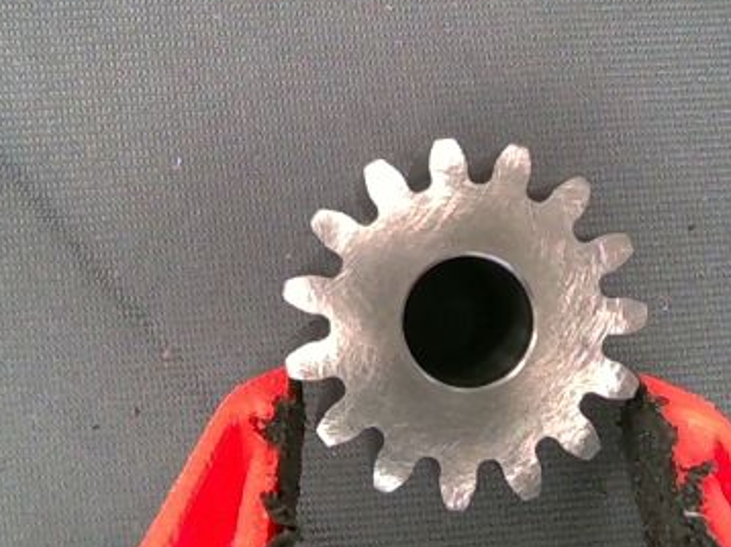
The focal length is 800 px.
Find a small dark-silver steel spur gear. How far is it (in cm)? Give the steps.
Pixel: (464, 321)
Edges: (446, 504), (476, 183)
Size in pixels = √((476 − 446)² + (504 − 183)²) = 322 px
Actual size ≈ 4.0 cm
Depth = focal length × actual size / size in pixels = 800 × 4.0 / 322 = 9.9 cm
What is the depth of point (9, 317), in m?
0.104
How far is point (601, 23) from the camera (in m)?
0.114
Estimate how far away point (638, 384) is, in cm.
9.7
